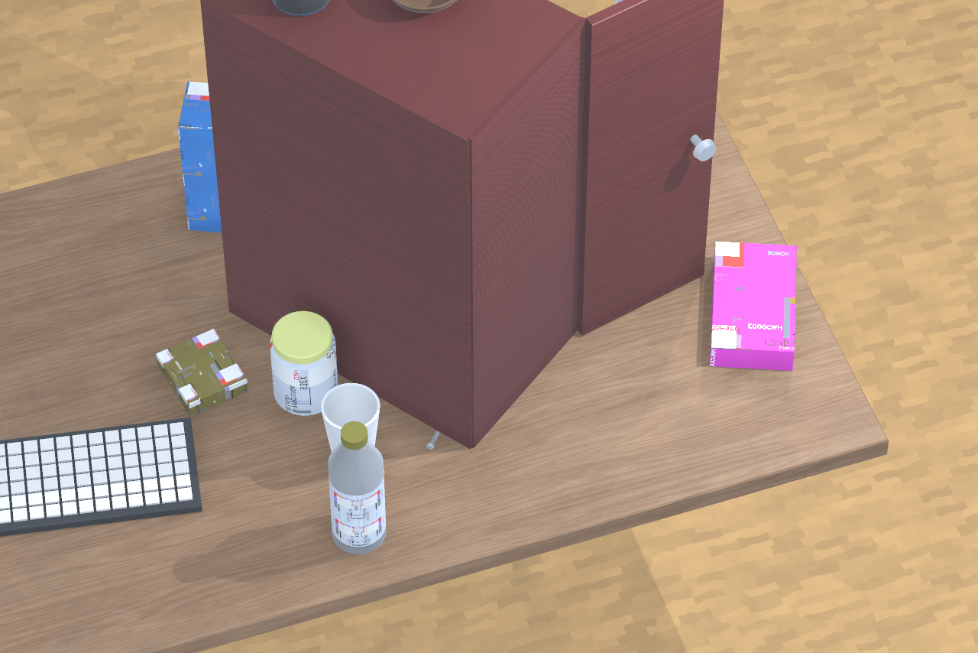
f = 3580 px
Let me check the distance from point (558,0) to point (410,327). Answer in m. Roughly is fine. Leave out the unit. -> 1.6
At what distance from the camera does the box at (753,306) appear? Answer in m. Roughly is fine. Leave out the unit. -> 4.3
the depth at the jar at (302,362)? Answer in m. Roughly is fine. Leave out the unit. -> 4.1
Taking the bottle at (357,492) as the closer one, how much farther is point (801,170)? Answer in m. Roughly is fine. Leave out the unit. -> 1.3
